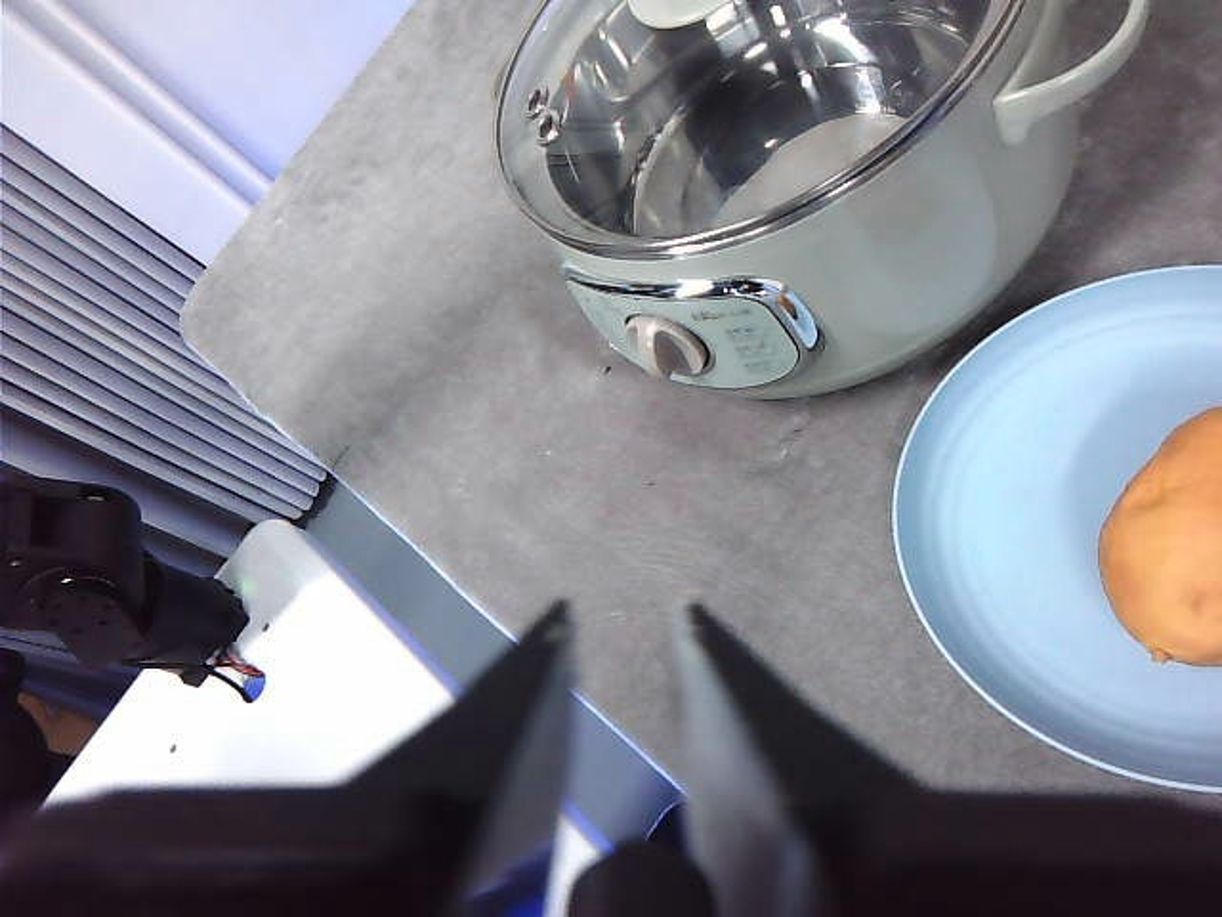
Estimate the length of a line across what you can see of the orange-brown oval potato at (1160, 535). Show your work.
Actual span ≈ 7.2 cm
Edges: (1160, 446), (1160, 660)
Apparent span = 660 - 446 = 214 px
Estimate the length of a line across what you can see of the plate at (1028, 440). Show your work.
Actual span ≈ 18.2 cm
Edges: (1057, 297), (1057, 747)
Apparent span = 747 - 297 = 450 px
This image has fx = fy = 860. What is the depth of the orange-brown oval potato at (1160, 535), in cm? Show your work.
Distance = focal length × actual span / apparent span = 860 × 7.2 / 214 = 28.9 cm
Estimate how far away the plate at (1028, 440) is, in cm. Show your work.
Distance = focal length × actual span / apparent span = 860 × 18.2 / 450 = 34.8 cm
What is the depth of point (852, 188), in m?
0.303
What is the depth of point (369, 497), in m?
0.553
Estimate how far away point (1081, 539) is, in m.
0.338
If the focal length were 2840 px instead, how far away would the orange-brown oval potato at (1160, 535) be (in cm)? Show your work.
Distance = focal length × actual span / apparent span = 2840 × 7.2 / 214 = 95.6 cm
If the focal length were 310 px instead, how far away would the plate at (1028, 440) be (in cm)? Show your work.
Distance = focal length × actual span / apparent span = 310 × 18.2 / 450 = 12.5 cm
